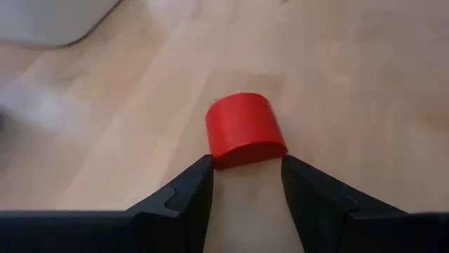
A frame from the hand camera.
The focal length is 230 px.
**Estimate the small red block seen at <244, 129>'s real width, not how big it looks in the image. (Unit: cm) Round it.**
4

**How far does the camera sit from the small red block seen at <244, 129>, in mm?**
107

